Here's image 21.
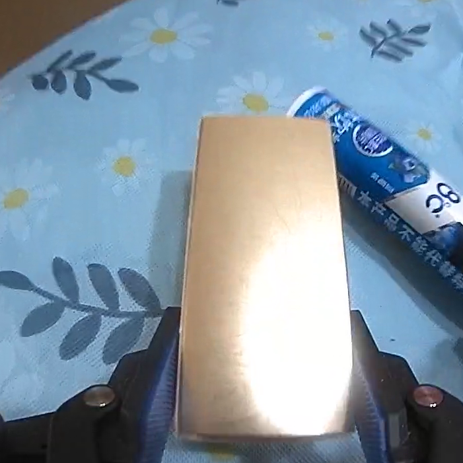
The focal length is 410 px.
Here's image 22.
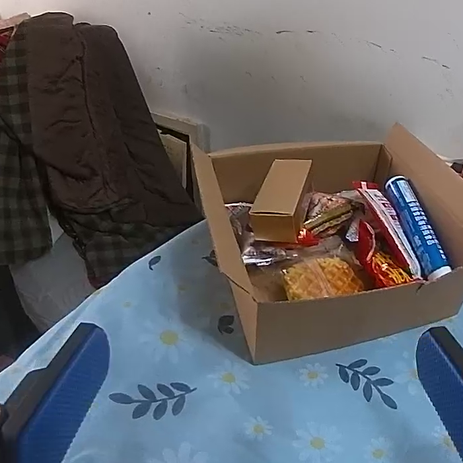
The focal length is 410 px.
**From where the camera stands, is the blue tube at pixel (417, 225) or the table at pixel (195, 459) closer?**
table

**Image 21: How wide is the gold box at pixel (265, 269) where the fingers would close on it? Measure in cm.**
4.0

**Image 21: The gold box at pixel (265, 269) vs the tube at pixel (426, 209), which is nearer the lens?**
gold box

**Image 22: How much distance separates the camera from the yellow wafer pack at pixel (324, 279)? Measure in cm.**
38.9

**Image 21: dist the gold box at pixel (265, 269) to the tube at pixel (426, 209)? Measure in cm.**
6.8

